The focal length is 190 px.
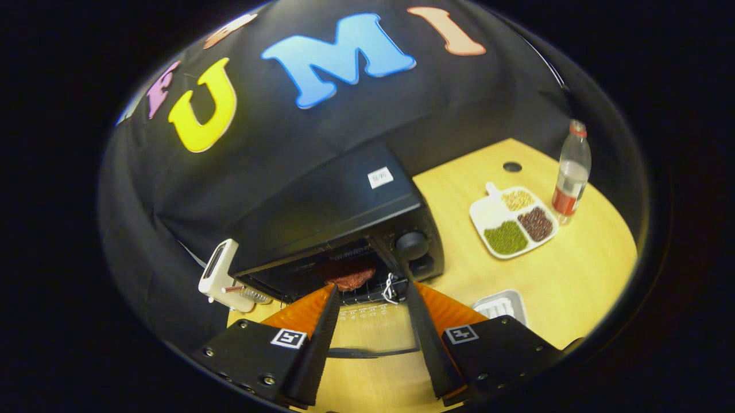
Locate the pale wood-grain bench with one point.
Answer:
[551, 281]

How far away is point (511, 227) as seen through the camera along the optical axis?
266mm

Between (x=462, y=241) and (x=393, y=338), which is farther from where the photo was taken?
(x=462, y=241)

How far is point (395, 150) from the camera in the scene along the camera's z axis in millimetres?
483

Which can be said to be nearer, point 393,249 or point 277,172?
point 393,249

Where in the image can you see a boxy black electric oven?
[339,223]

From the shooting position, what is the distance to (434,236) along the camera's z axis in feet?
0.684

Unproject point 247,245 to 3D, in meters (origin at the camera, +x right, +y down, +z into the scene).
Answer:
(-0.227, 0.076, 0.288)

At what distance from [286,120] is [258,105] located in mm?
102

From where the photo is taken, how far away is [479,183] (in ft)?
1.312

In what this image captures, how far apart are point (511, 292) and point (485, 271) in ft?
0.260

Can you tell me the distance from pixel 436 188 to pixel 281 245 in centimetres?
40.3

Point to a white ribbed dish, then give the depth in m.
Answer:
[502,305], 0.181 m

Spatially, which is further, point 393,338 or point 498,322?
point 393,338

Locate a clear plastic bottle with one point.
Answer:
[570, 172]

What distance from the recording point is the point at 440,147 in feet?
1.583

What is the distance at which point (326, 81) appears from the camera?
0.340 metres

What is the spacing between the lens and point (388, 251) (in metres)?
0.209

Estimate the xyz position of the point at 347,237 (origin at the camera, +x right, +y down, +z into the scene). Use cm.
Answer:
(-2.2, 3.3, 19.5)

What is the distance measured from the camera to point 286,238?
0.241 meters

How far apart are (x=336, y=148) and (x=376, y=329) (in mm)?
475
